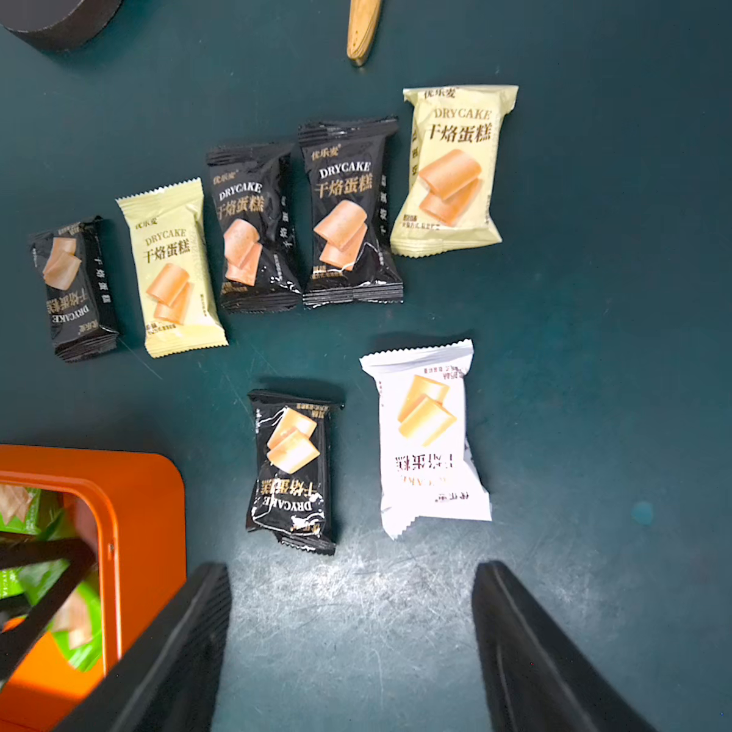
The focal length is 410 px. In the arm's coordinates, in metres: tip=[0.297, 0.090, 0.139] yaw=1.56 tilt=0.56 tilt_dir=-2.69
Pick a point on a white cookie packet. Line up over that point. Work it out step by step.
White cookie packet: pixel (432, 484)
Spot straight below the gripper: (395, 477)
Error right in the image ≈ 0.018 m
Error up in the image ≈ -0.002 m
Image right, in the arm's axes = (cos(yaw), sin(yaw)) = (cos(1.56), sin(1.56)) = (0.011, 1.000)
Image up, in the arm's axes = (-sin(yaw), cos(yaw)) = (-1.000, 0.011)
Move = error right · image right + error up · image up = 0.018 · (0.011, 1.000) + (-0.002) · (-1.000, 0.011) = (0.002, 0.018) m
New position = tip + move = (0.297, 0.090) + (0.002, 0.018) = (0.299, 0.108) m
Distance to move = √(0.002² + 0.018²) = 0.018 m
Lined up to begin with (within 0.02 m)? 0.018 < 0.02, so yes
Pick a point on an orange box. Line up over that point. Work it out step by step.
Orange box: pixel (127, 486)
Spot straight below the gripper: (395, 477)
Error right in the image ≈ -0.142 m
Error up in the image ≈ -0.010 m
Image right, in the arm's axes = (cos(yaw), sin(yaw)) = (cos(1.56), sin(1.56)) = (0.011, 1.000)
Image up, in the arm's axes = (-sin(yaw), cos(yaw)) = (-1.000, 0.011)
Move = error right · image right + error up · image up = -0.142 · (0.011, 1.000) + (-0.010) · (-1.000, 0.011) = (0.008, -0.142) m
New position = tip + move = (0.297, 0.090) + (0.008, -0.142) = (0.305, -0.052) m
Distance to move = √(0.008² + (-0.142)²) = 0.142 m
Lined up to begin with (within 0.02 m)? 0.142 ≥ 0.02, so no
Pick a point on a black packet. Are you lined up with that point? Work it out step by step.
Black packet: pixel (343, 148)
Spot straight below the gripper: (395, 477)
Error right in the image ≈ -0.028 m
Error up in the image ≈ 0.159 m
Image right, in the arm's axes = (cos(yaw), sin(yaw)) = (cos(1.56), sin(1.56)) = (0.011, 1.000)
Image up, in the arm's axes = (-sin(yaw), cos(yaw)) = (-1.000, 0.011)
Move = error right · image right + error up · image up = -0.028 · (0.011, 1.000) + 0.159 · (-1.000, 0.011) = (-0.159, -0.026) m
New position = tip + move = (0.297, 0.090) + (-0.159, -0.026) = (0.138, 0.064) m
Distance to move = √((-0.159)² + (-0.026)²) = 0.161 m
Lined up (within 0.02 m)? 0.161 ≥ 0.02, so no
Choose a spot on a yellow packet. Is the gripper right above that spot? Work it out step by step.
Yellow packet: pixel (164, 215)
Spot straight below the gripper: (395, 477)
Error right in the image ≈ -0.138 m
Error up in the image ≈ 0.137 m
Image right, in the arm's axes = (cos(yaw), sin(yaw)) = (cos(1.56), sin(1.56)) = (0.011, 1.000)
Image up, in the arm's axes = (-sin(yaw), cos(yaw)) = (-1.000, 0.011)
Move = error right · image right + error up · image up = -0.138 · (0.011, 1.000) + 0.137 · (-1.000, 0.011) = (-0.139, -0.136) m
New position = tip + move = (0.297, 0.090) + (-0.139, -0.136) = (0.158, -0.046) m
Distance to move = √((-0.139)² + (-0.136)²) = 0.194 m
Lined up (within 0.02 m)? 0.194 ≥ 0.02, so no
